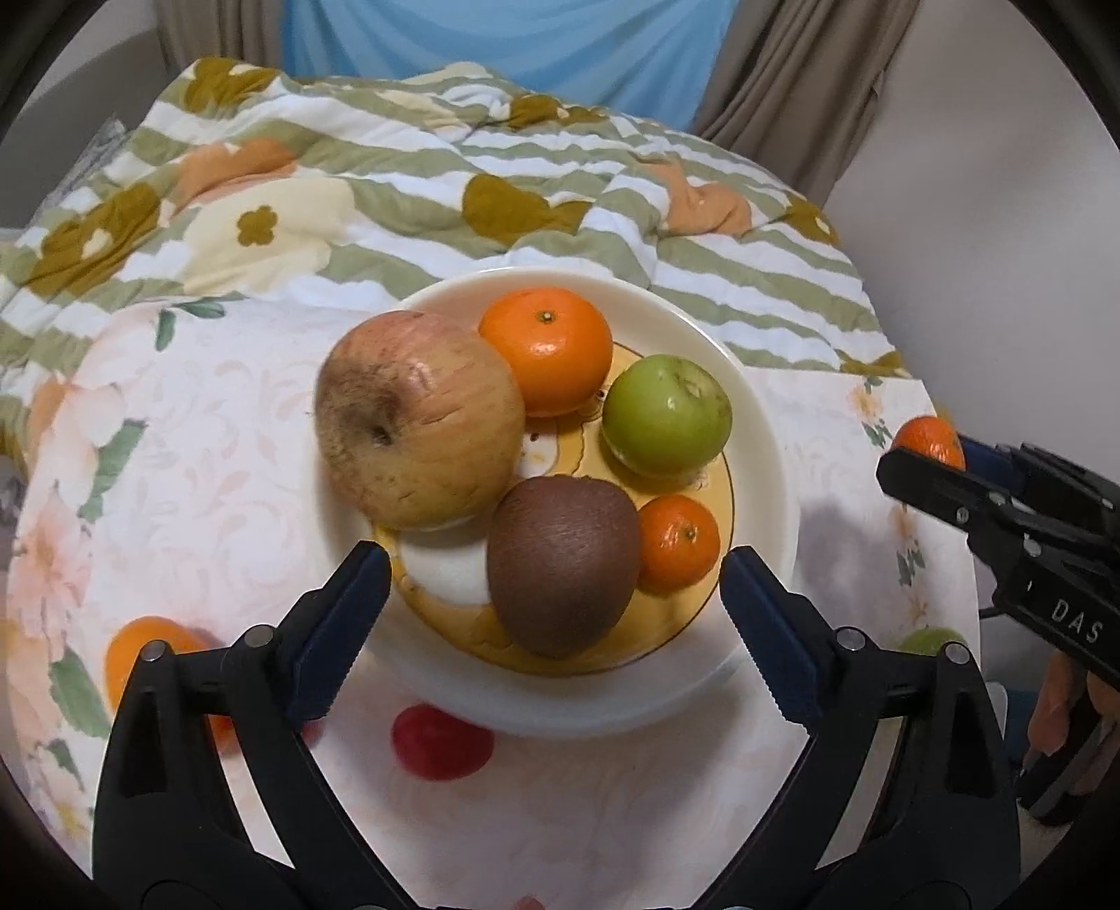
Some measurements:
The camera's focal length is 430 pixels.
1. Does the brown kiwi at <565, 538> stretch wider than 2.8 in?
No.
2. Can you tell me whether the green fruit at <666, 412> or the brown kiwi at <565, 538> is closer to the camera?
The brown kiwi.
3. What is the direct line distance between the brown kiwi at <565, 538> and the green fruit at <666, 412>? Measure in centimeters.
6.0 cm.
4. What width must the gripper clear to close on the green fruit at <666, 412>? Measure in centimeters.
5.0 cm.
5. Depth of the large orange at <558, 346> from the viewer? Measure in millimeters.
162 mm.
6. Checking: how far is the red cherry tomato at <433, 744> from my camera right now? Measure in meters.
0.106 m.
